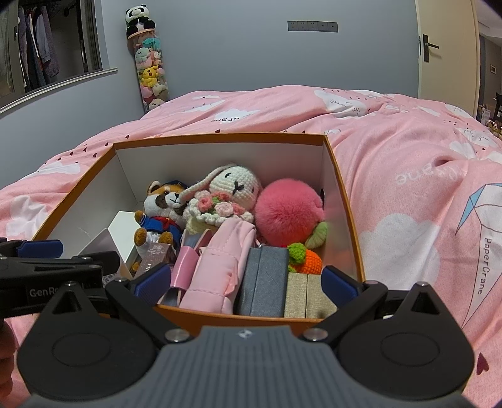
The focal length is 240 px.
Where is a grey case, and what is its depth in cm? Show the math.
Position in the image: (267, 279)
Endpoints: (242, 279), (286, 284)
Apparent span = √((286 - 242)² + (284 - 279)²) = 44 px
Actual span ≈ 3.3 cm
Depth = focal length × actual span / apparent span = 240 × 3.3 / 44 = 18.0 cm
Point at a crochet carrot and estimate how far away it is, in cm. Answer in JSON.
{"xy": [306, 260], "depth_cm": 23.0}
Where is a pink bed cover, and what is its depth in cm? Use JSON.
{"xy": [408, 188], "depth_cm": 20.1}
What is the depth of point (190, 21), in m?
1.56
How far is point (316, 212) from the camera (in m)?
0.26
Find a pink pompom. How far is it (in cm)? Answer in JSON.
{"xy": [287, 210], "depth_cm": 25.5}
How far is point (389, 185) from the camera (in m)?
0.22
